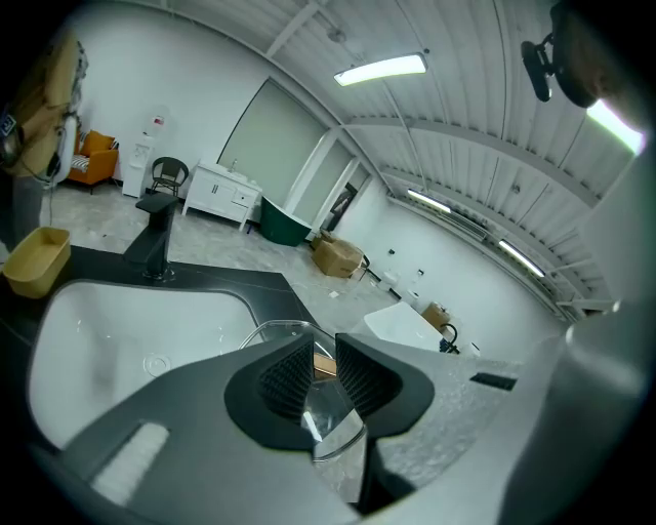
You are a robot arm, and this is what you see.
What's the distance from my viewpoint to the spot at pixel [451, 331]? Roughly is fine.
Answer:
299 centimeters
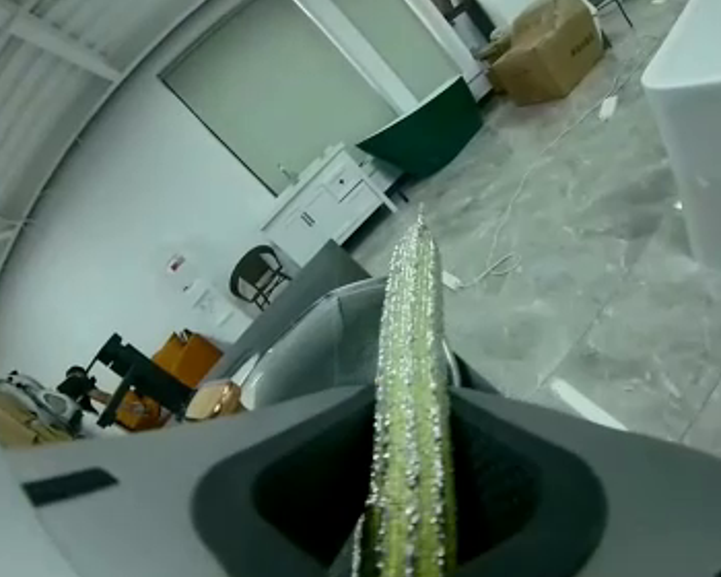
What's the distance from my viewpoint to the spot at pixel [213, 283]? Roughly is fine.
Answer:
317 centimeters
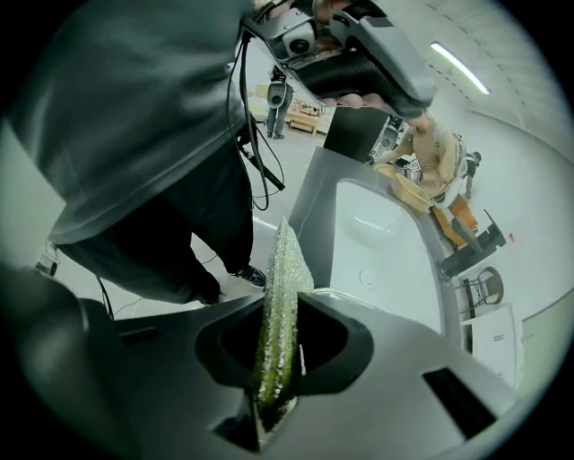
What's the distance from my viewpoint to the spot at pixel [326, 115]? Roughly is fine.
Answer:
239 centimeters
